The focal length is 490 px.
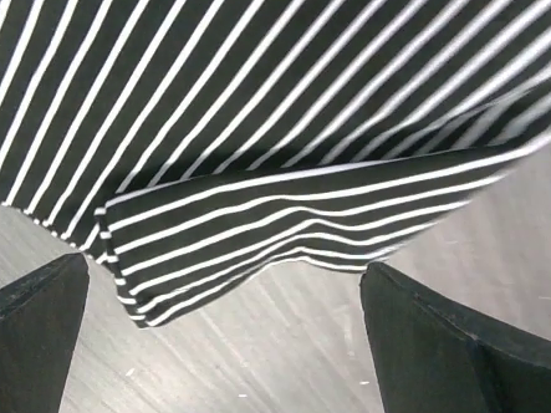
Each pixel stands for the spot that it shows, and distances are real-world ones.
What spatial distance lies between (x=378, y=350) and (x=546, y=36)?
0.105m

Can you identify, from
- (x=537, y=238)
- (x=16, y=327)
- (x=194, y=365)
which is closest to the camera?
(x=16, y=327)

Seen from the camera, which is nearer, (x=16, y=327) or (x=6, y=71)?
(x=16, y=327)

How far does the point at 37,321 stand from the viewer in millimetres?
106

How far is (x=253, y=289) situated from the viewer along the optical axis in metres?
0.242

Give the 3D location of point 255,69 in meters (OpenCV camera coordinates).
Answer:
(-0.007, -0.044, 0.156)

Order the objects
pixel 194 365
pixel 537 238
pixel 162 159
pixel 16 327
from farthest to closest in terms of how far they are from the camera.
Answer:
1. pixel 194 365
2. pixel 537 238
3. pixel 162 159
4. pixel 16 327

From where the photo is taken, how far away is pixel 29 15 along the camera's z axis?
147 mm

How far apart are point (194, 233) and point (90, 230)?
0.149ft

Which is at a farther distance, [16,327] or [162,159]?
[162,159]

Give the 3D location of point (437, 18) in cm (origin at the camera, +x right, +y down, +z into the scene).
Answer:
(4.7, -5.5, 14.8)

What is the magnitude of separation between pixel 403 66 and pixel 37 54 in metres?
0.118

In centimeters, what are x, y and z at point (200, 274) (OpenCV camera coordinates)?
(-3.1, 2.8, 20.0)

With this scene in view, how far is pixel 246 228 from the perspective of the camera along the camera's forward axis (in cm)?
18.9

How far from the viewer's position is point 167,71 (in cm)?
15.6

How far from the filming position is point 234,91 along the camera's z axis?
160 mm

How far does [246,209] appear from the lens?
184mm

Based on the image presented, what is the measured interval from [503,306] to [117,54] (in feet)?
0.708

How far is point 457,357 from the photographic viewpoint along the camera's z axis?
9.4cm

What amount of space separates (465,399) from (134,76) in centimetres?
13.0

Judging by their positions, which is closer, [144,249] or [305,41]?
[305,41]

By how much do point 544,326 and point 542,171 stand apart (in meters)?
0.096

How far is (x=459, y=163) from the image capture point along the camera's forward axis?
0.169 m
